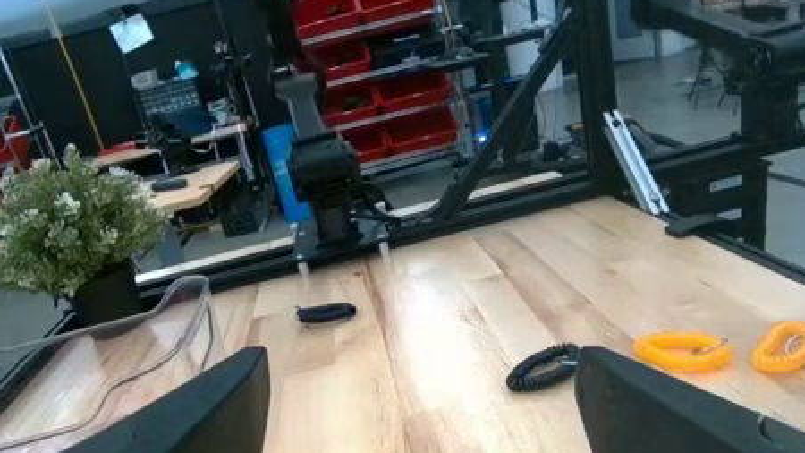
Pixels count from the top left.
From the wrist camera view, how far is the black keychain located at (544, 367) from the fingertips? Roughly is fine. Around 34 cm.
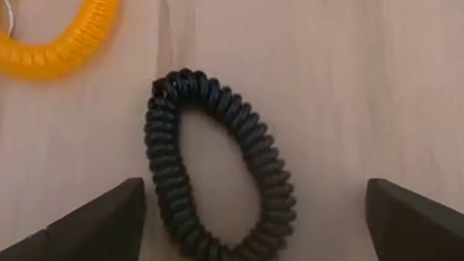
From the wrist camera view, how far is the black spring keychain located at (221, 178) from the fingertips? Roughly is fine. Around 1 cm.
